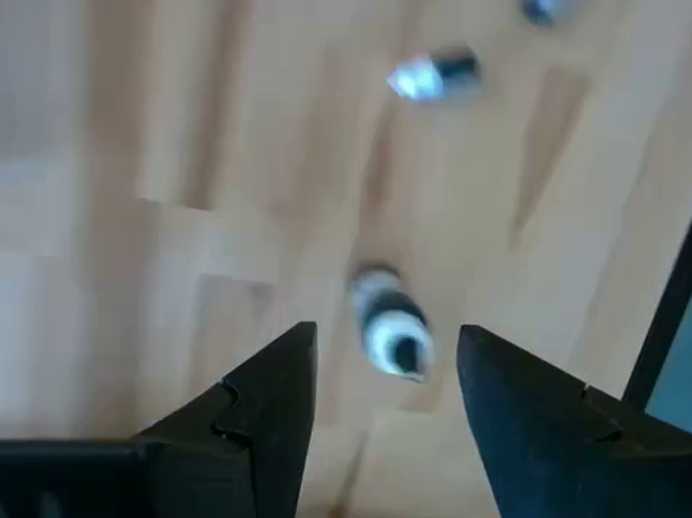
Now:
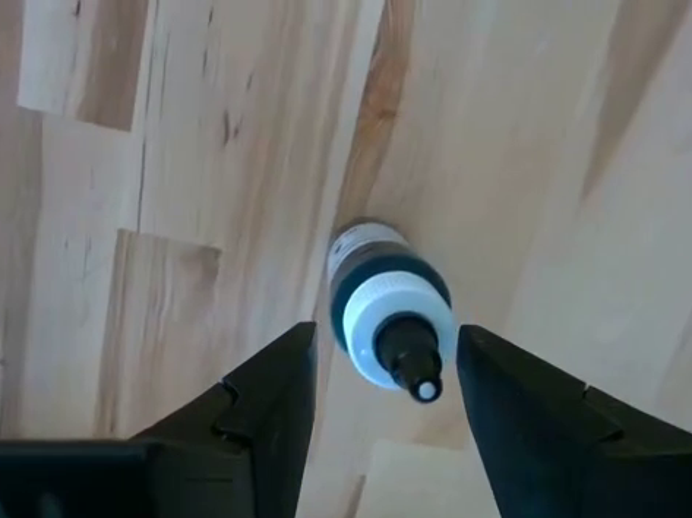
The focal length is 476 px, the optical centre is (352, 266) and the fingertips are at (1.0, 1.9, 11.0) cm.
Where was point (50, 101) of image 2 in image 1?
[160, 194]
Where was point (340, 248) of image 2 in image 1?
[359, 288]
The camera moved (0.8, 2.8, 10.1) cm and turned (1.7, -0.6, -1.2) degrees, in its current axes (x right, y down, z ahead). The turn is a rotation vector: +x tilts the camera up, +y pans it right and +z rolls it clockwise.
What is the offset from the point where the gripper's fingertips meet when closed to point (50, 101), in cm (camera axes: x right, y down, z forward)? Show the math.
Match in image 1: (160, 194)
Lens distortion: small
Without the rotation = (160, 194) rotated by (-1.7, 0.6, 1.2) degrees = (168, 205)
Disparity in x = 168 - 50 = 118 px
Pixels from centre = 168 - 352 = -184 px
Depth = (focal length * move right - pixels from centre * move ahead) / disparity = (476 * 0.8 - (-184) * 10.1) / 118 = (380.8 - (-1858.4)) / 118 = 2239.2 / 118 = 19.0 cm
Right of the camera ~ -12.2 cm
Down from the camera ~ -6.7 cm
Offset = (right, down, depth) - fingertips = (-12.2, -6.7, 19.0) - (1.0, 1.9, 11.0) = (-13.2, -8.6, 8.0) cm
Between the fingers? no
